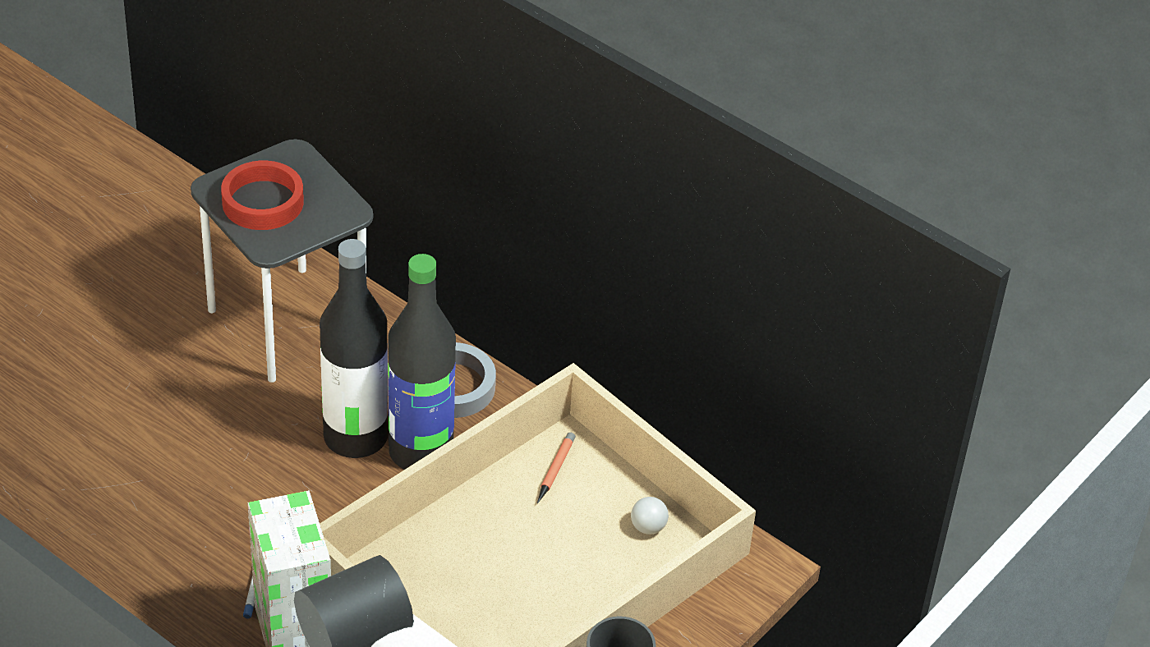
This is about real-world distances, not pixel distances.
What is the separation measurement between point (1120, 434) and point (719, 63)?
250.9 cm

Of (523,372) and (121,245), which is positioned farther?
(523,372)

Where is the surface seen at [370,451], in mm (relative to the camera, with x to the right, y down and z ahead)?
(-239, 150, 2883)

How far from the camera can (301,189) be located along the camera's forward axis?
2.87 m

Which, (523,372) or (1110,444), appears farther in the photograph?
(523,372)

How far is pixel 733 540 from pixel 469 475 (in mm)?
323

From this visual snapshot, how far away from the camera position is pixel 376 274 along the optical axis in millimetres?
3620

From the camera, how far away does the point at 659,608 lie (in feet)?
8.93

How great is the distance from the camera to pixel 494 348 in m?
3.52

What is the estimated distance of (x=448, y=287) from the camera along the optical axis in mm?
3514

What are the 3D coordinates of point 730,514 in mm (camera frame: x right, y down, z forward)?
(175, 215, 2779)

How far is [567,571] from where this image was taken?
9.103 ft

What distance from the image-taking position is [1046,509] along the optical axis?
6.975 ft

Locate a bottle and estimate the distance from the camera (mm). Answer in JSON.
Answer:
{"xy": [420, 371], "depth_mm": 2751}

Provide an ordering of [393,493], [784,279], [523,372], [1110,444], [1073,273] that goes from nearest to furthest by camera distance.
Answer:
1. [1110,444]
2. [393,493]
3. [784,279]
4. [523,372]
5. [1073,273]

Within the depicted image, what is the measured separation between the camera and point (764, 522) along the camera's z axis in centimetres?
332.1

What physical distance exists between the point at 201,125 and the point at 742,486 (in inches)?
40.31

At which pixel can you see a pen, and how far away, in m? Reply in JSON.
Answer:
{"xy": [556, 465], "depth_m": 2.872}

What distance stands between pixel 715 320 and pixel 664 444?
0.37 m
